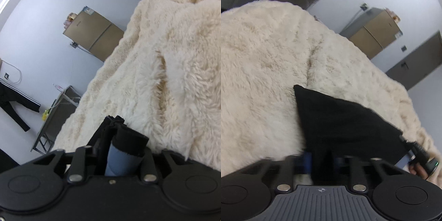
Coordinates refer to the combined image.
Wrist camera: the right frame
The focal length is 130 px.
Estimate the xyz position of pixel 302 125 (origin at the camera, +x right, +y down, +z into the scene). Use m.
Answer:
(-0.034, 0.017, 0.146)

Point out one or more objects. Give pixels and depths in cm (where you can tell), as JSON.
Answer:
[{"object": "fluffy cream blanket", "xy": [249, 68], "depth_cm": 12.5}, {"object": "black garment", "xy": [343, 122]}, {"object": "grey door", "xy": [416, 63], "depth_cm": 179.4}, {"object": "brown fridge", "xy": [375, 32], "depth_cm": 107.5}]

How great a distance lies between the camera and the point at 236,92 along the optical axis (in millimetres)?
99

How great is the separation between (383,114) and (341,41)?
0.463 m

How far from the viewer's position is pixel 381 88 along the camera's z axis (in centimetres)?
60.6

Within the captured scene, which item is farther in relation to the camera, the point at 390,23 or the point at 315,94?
the point at 390,23

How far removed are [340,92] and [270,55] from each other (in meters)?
0.153

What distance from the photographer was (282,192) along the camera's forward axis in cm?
4.9

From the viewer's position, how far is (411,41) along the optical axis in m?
1.501

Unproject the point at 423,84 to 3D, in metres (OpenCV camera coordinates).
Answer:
(1.834, -0.563, 2.017)

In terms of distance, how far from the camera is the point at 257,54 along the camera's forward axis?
0.472ft

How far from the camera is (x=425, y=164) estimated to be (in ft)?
0.903

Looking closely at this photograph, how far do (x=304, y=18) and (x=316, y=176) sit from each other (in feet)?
1.989

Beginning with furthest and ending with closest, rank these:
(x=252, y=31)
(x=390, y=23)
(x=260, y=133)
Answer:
(x=390, y=23), (x=252, y=31), (x=260, y=133)

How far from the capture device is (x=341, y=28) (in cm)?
135.1

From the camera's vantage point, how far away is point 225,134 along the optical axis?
0.245 feet

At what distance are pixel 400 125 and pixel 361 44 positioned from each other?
3.325ft

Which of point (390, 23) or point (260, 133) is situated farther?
point (390, 23)
